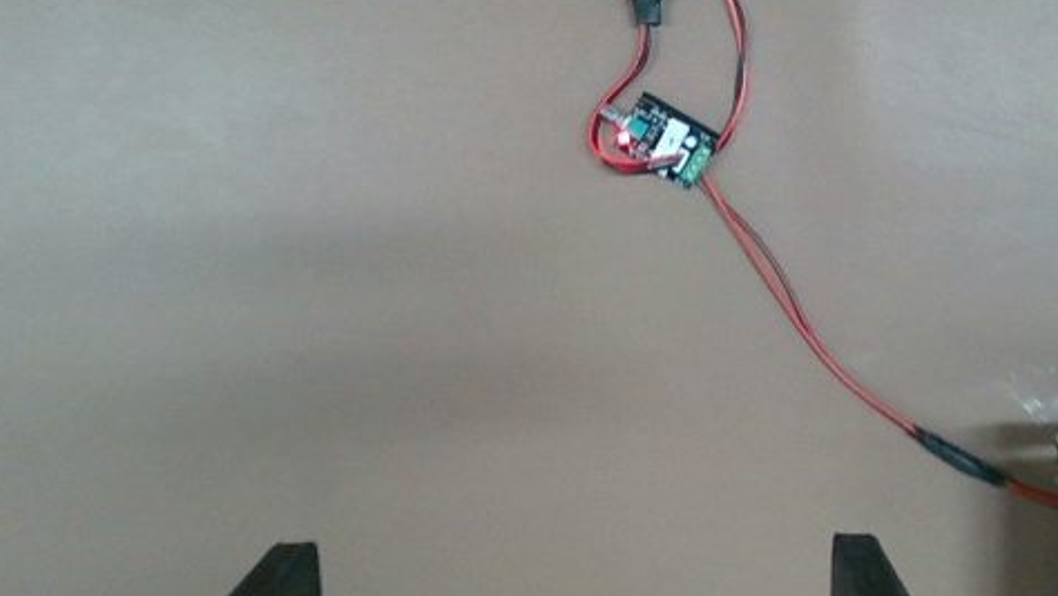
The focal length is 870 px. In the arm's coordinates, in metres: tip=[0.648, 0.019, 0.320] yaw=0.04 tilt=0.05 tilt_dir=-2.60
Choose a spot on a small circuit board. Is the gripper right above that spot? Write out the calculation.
Small circuit board: pixel (659, 141)
Going straight down, the gripper lands at: (646, 274)
Gap right in the image ≈ 0.010 m
Gap up in the image ≈ 0.075 m
Image right, in the arm's axes = (cos(yaw), sin(yaw)) = (cos(0.04), sin(0.04)) = (0.999, 0.040)
Image up, in the arm's axes = (-sin(yaw), cos(yaw)) = (-0.040, 0.999)
Move = gap right × image right + gap up × image up = 0.010 × (0.999, 0.040) + 0.075 × (-0.040, 0.999) = (0.007, 0.075) m
Target = tip + move = (0.648, 0.019) + (0.007, 0.075) = (0.655, 0.094) m
Distance to move = √(0.007² + 0.075²) = 0.075 m
Lined up (within 0.02 m)? 0.075 ≥ 0.02, so no
